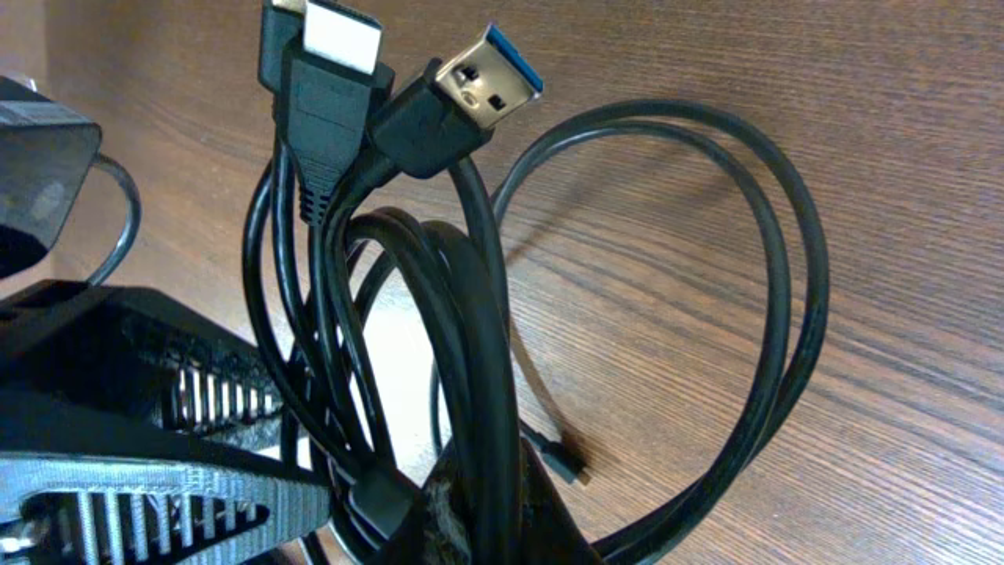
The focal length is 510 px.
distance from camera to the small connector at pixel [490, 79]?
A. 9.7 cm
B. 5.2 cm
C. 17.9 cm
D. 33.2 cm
A. 9.7 cm
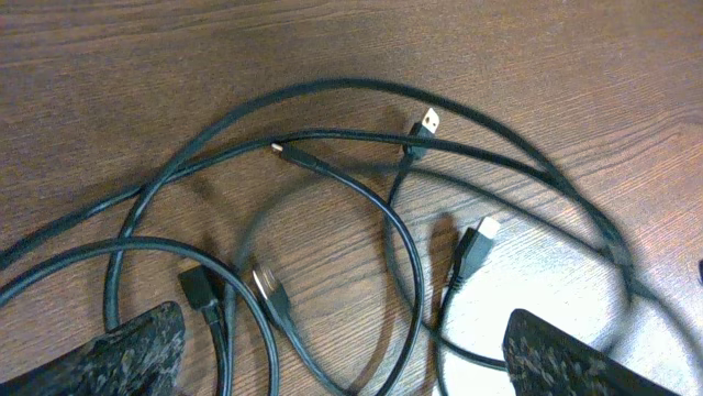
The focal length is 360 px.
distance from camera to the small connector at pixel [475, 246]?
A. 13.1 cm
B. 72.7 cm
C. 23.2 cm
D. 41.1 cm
C. 23.2 cm
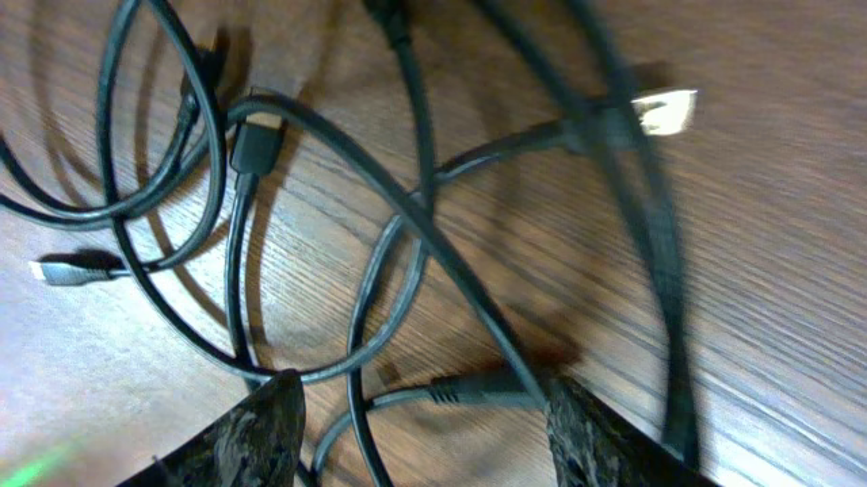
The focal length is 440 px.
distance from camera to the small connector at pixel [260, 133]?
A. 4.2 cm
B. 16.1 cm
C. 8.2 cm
B. 16.1 cm
